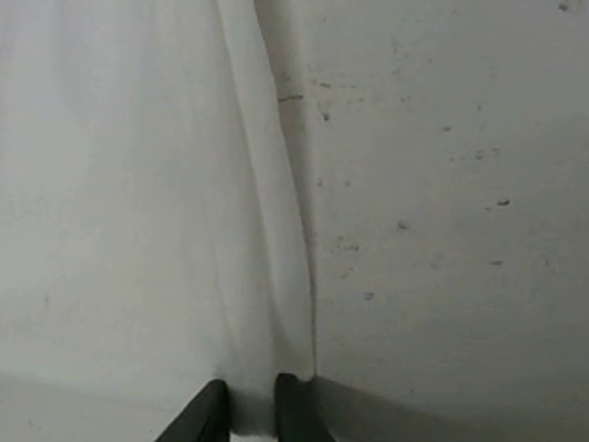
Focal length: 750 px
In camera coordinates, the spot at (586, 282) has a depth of 11 centimetres.
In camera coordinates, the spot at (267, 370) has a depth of 15 centimetres.
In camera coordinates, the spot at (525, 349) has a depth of 11 centimetres.
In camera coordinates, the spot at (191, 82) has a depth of 15 centimetres.
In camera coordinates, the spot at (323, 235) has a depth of 14 centimetres.
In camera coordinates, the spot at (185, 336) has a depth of 16 centimetres.
